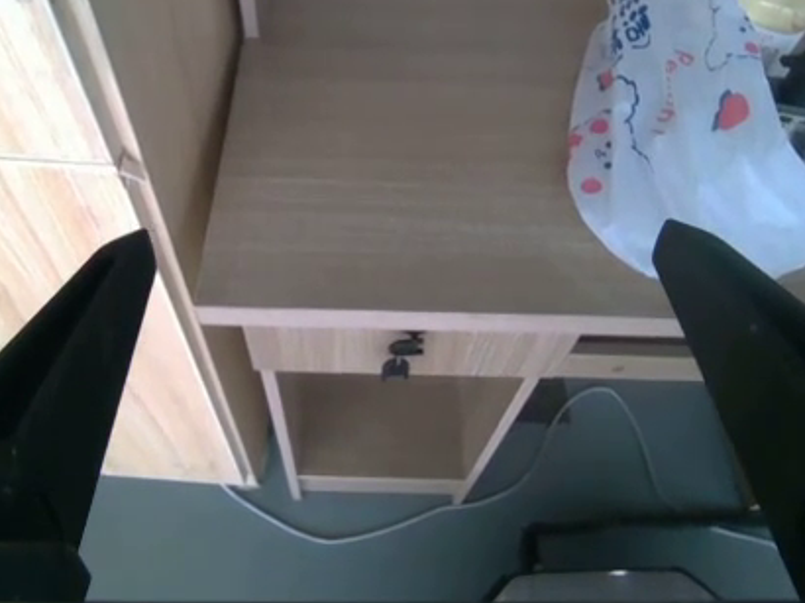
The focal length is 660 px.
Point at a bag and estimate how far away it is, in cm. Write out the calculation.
Pixel: (684, 156)
Edges: (570, 152), (764, 76)
Apparent size = √((764 − 570)² + (152 − 76)²) = 208 px
Actual size ≈ 14.8 cm
Distance from the camera = focal length × actual size / apparent size = 660 × 14.8 / 208 = 47.0 cm
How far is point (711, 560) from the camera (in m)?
1.05
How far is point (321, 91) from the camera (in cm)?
63.4
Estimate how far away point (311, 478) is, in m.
1.02
